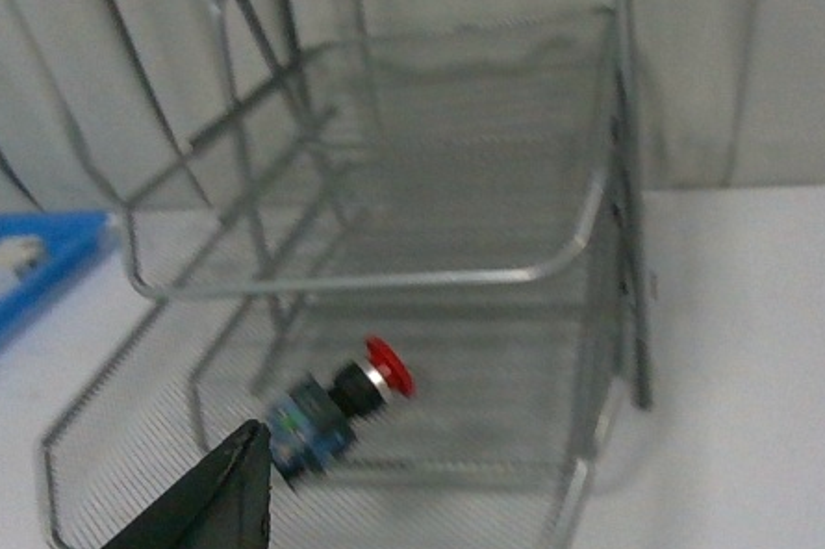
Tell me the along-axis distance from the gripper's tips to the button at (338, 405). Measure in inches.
Around 7.9 inches.
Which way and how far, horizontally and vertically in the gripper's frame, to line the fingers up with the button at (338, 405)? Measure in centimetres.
8.0 centimetres left and 17.4 centimetres down.
